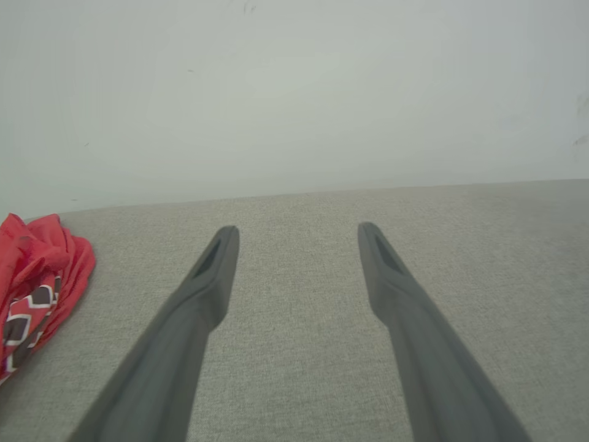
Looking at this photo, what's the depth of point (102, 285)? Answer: 28.3cm, roughly.
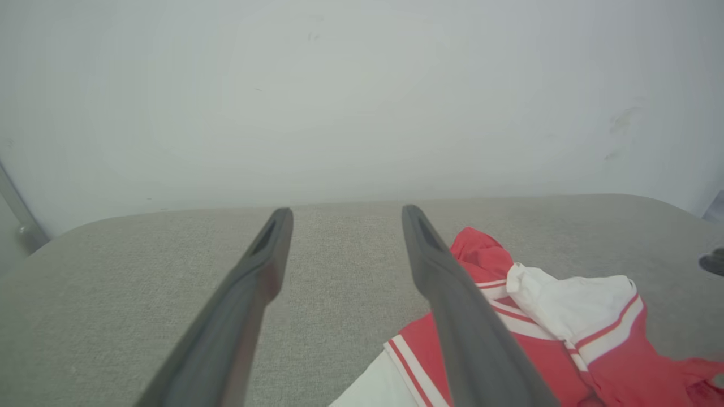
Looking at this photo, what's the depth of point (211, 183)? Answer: 58.9cm, roughly.
